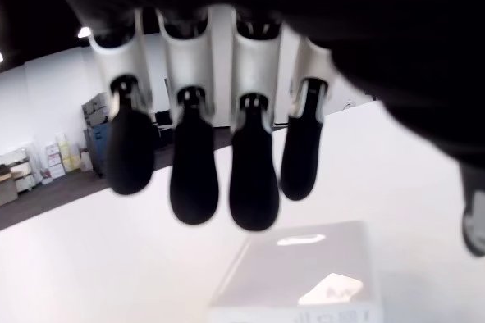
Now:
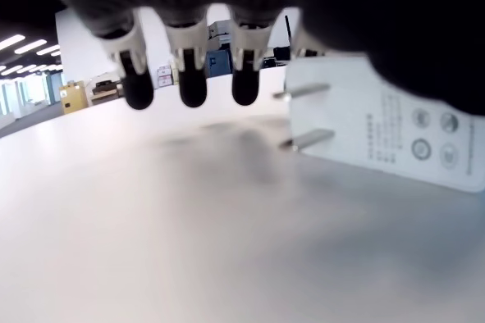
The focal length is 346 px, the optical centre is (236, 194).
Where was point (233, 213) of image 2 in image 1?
out of view
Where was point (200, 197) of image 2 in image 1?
out of view
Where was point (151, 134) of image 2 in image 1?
[118, 309]
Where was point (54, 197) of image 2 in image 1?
out of view
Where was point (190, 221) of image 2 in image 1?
out of view
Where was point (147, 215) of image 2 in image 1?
out of view
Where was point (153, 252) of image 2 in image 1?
out of view
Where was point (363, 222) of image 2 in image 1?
out of view
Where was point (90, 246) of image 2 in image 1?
out of view
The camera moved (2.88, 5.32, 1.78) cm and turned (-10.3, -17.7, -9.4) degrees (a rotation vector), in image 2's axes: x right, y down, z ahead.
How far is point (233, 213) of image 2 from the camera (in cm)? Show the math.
Same point in image 1: out of view, so can't triangulate
Depth by eye ~ 7.4 cm
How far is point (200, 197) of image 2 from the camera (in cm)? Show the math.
Same point in image 1: out of view, so can't triangulate
Depth by eye ~ 8.4 cm
